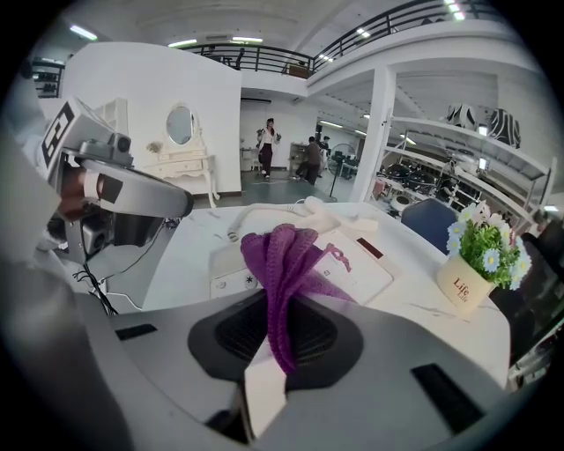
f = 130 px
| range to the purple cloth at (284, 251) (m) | 0.09 |
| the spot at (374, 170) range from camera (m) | 1.64 |
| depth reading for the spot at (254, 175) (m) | 3.84 |
